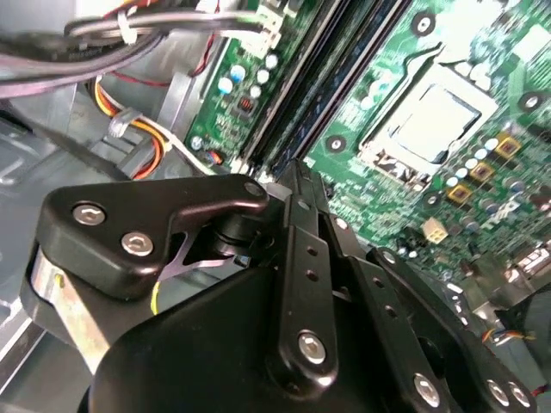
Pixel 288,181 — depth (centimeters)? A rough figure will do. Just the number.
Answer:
15
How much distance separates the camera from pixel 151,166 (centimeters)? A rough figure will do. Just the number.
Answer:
19
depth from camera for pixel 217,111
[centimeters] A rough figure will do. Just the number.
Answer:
20
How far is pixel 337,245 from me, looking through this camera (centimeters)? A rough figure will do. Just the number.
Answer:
11
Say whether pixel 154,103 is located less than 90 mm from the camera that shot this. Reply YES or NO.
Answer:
NO
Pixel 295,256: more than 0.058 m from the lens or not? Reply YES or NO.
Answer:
YES
